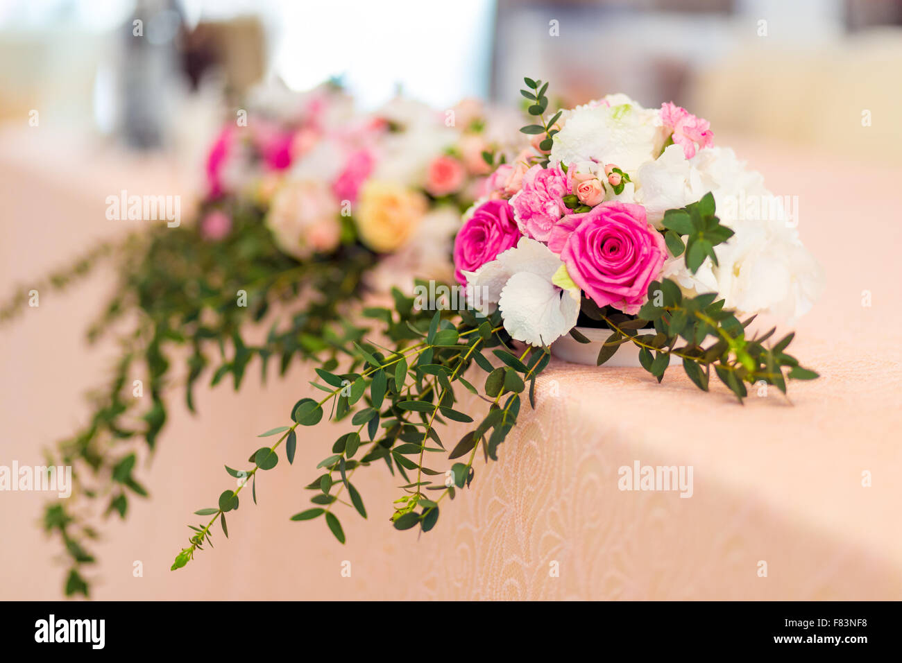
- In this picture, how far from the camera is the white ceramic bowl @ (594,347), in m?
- Approx. 0.725m
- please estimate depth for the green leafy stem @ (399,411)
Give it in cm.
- Approx. 71.3cm
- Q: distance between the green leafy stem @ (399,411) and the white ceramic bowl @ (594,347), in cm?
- Approx. 12.2cm
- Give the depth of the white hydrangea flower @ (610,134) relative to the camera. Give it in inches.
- Approx. 27.4in
